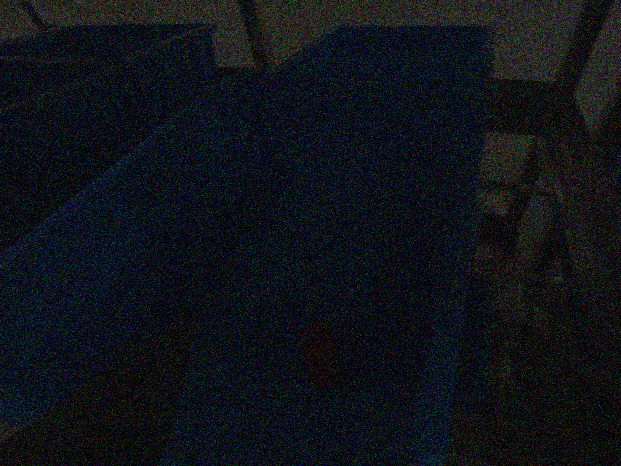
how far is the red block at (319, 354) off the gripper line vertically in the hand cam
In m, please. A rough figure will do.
Roughly 0.20 metres down.
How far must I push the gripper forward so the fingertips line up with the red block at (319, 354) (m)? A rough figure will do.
0.18 metres or so.
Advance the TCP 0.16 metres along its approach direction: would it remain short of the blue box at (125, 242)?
Yes.
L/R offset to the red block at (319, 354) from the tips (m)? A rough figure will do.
0.01 metres to the left.
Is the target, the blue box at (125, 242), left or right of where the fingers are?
Left for the blue box at (125, 242).
